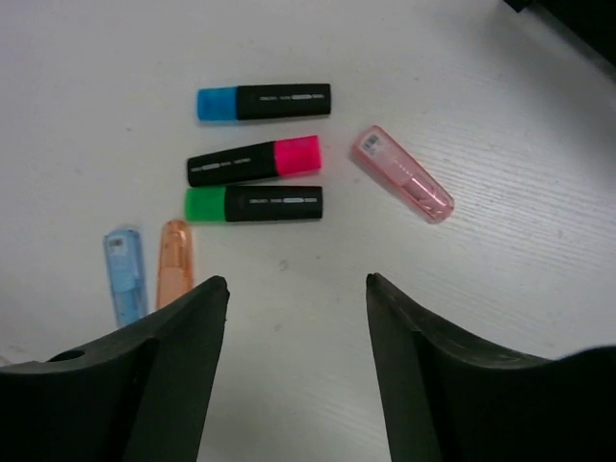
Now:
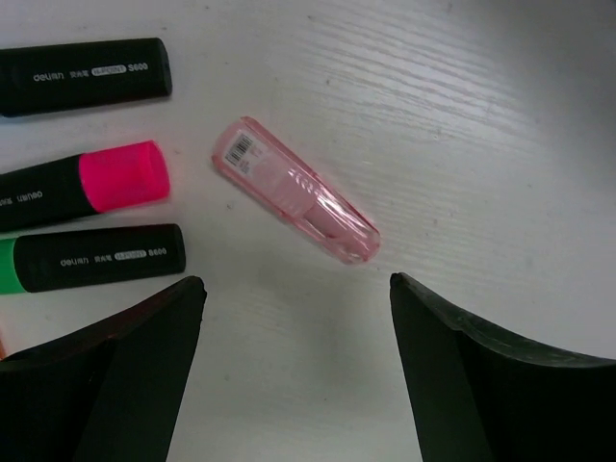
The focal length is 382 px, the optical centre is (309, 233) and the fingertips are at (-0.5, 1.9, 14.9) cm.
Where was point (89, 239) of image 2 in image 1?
[269, 189]
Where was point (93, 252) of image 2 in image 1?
[271, 197]
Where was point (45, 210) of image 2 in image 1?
[248, 170]
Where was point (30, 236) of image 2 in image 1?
[235, 186]
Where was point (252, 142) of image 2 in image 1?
[378, 138]
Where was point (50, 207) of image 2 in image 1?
[252, 168]
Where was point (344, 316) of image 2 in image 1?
[424, 256]
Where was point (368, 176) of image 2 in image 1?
[447, 165]
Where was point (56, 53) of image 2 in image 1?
[274, 86]
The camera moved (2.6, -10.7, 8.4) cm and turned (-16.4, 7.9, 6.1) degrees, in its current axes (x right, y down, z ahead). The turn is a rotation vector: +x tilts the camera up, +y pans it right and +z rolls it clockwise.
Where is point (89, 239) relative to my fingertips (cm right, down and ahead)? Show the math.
Same point in image 1: (269, 189)
Lens distortion: small
Corrected for the turn = (269, 189) rotated by (16.4, -7.9, -6.1) degrees = (198, 76)
Shift in y = 76 − 239 = -163 px
Pixels from centre = 76 − 233 = -157 px
Depth = (focal length × move down − pixels from centre × move ahead) ÷ shift = (382 × (-10.7) − (-157) × 8.4) ÷ (-163) = (-4087.4 − (-1318.8)) ÷ (-163) = -2768.6 ÷ (-163) = 17.0 cm
Right of the camera = (x − centre x) × depth ÷ focal length = (89 − 309) × 17.0 ÷ 382 = -9.8 cm
Down from the camera = (y − centre y) × depth ÷ focal length = (239 − 233) × 17.0 ÷ 382 = 0.3 cm
From the fingertips = (right, down, depth) − fingertips = (-9.8, 0.3, 17.0) − (-0.5, 1.9, 14.9) = (-9.3, -1.6, 2.1) cm
If I closed now, would that point be between the fingertips? no
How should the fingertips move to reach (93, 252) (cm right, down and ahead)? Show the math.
Same point in image 1: (271, 197)
Lens distortion: small
Corrected for the turn = (271, 197) rotated by (16.4, -7.9, -6.1) degrees = (201, 86)
Shift in y = 86 − 252 = -166 px
Pixels from centre = 86 − 233 = -147 px
Depth = (focal length × move down − pixels from centre × move ahead) ÷ shift = (382 × (-10.7) − (-147) × 8.4) ÷ (-166) = (-4087.4 − (-1234.8)) ÷ (-166) = -2852.6 ÷ (-166) = 17.2 cm
Right of the camera = (x − centre x) × depth ÷ focal length = (93 − 309) × 17.2 ÷ 382 = -9.7 cm
Down from the camera = (y − centre y) × depth ÷ focal length = (252 − 233) × 17.2 ÷ 382 = 0.9 cm
From the fingertips = (right, down, depth) − fingertips = (-9.7, 0.9, 17.2) − (-0.5, 1.9, 14.9) = (-9.2, -1.0, 2.3) cm
If I closed now, would that point be between the fingertips? no
